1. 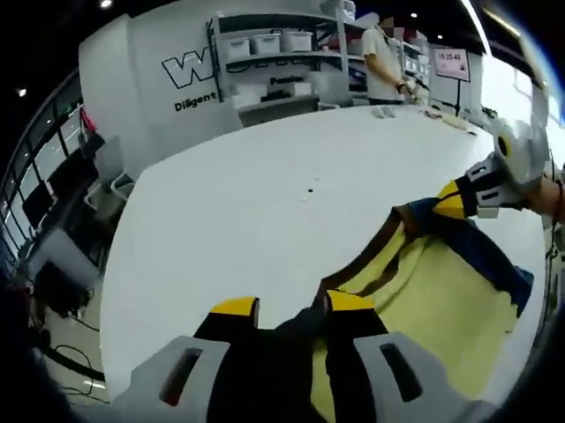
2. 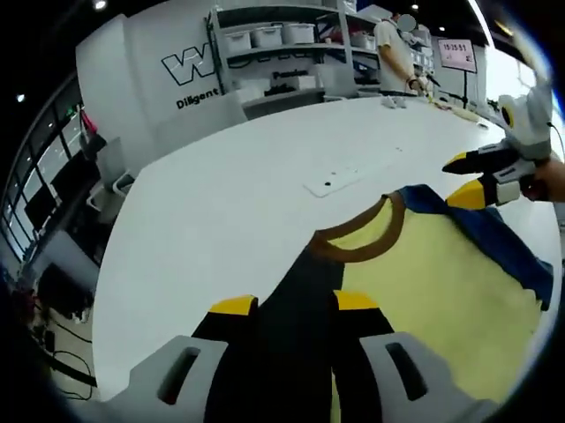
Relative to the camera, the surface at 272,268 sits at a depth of 7.9 inches.
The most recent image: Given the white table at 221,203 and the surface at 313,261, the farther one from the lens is the white table at 221,203.
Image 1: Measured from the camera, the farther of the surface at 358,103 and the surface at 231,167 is the surface at 358,103.
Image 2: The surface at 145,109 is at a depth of 56.1 inches.
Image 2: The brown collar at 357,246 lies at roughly 7.8 inches from the camera.
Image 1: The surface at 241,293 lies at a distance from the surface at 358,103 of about 82.2 inches.
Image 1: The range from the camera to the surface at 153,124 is 64.8 inches.
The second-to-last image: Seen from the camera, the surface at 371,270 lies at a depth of 8.0 inches.
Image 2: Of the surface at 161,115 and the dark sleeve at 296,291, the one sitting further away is the surface at 161,115.
